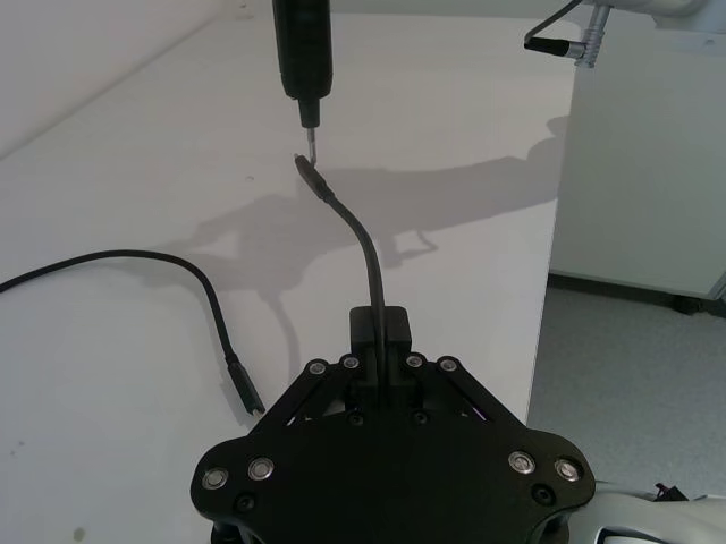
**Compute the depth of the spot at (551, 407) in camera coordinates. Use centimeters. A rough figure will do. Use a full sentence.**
In this image, the depth of the spot at (551, 407) is roughly 110 cm.

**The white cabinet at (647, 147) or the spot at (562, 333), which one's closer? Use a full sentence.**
Comparing how far the spot at (562, 333) and the white cabinet at (647, 147) are from the camera, the nearer is the white cabinet at (647, 147).

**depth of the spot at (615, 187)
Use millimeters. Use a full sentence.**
The distance between the lens and the spot at (615, 187) is 1025 mm.

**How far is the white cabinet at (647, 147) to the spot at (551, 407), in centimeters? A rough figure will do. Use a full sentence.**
The 3D distance between the white cabinet at (647, 147) and the spot at (551, 407) comes to 63 cm.

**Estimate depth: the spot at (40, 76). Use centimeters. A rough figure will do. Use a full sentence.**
The spot at (40, 76) sits 50 cm from the camera.

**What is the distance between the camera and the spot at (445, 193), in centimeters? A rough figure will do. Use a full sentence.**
The distance from the camera to the spot at (445, 193) is 35 cm.

